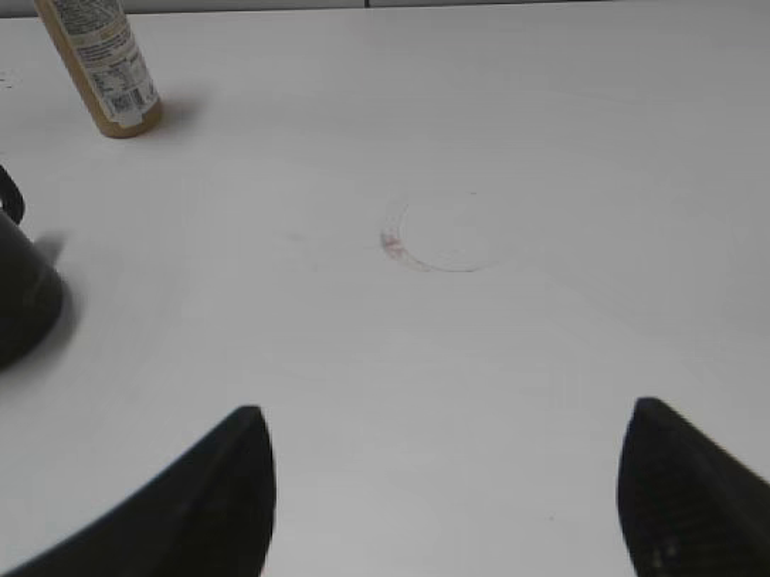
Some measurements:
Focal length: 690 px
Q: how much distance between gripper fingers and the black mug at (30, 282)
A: ~35.4 centimetres.
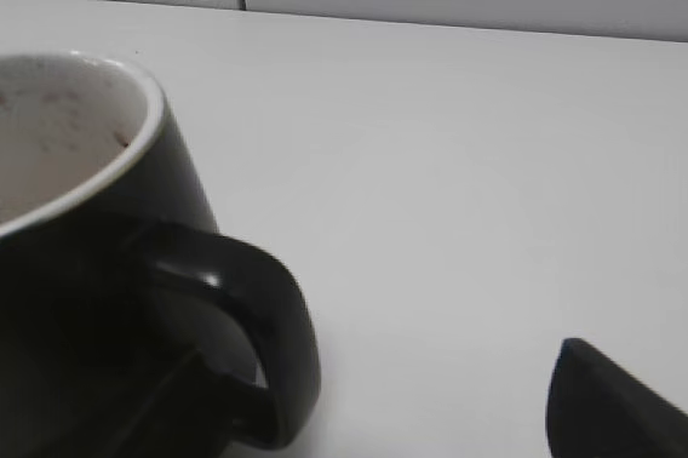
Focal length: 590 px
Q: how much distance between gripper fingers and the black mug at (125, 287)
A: ~5.3 centimetres.
